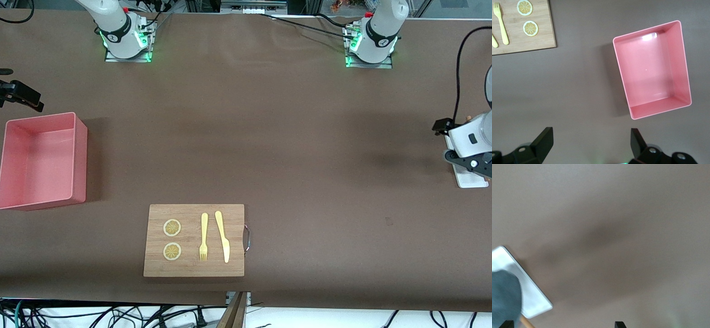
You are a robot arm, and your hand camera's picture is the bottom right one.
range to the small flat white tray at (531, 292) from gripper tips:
381 millimeters.
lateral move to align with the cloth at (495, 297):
Left: 173 millimeters.
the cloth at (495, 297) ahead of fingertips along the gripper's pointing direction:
219 millimeters.
